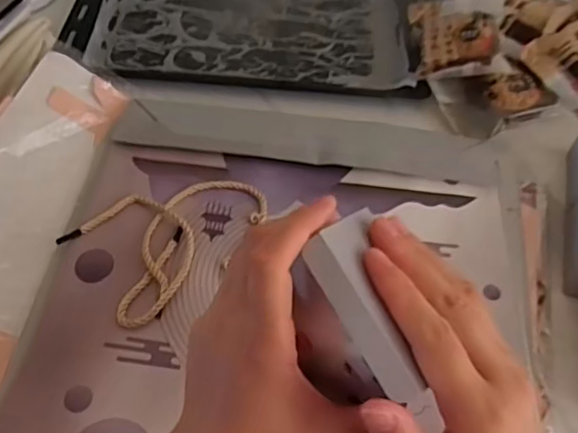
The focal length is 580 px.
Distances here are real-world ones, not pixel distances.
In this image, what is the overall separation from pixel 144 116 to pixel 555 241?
0.376 metres

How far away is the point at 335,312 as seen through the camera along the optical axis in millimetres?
267

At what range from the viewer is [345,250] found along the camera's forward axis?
273 mm

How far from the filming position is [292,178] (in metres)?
0.502

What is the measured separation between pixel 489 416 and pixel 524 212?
295 millimetres

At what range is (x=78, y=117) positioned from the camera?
51.9 cm

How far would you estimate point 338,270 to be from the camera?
26.8 centimetres

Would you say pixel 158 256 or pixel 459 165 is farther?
pixel 459 165

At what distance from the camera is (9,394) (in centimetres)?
37.2

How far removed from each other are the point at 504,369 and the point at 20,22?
0.534m

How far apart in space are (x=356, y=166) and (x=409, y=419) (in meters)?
0.296

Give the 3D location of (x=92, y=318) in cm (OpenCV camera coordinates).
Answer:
(-14.1, 7.3, 41.0)

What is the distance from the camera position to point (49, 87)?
0.517 m

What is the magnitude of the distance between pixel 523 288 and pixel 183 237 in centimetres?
26.7

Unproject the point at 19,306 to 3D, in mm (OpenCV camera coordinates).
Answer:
(-208, 70, 439)

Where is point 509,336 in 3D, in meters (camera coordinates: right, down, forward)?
(0.160, 0.088, 0.432)

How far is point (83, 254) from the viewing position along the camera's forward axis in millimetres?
438

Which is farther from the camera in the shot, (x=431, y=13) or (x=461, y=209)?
(x=431, y=13)

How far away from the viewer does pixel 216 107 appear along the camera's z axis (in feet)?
1.858

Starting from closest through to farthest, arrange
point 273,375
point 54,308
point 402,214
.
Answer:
point 273,375
point 54,308
point 402,214

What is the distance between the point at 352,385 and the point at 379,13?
0.528m

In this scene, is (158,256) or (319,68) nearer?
(158,256)

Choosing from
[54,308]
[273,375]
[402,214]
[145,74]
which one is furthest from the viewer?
[145,74]
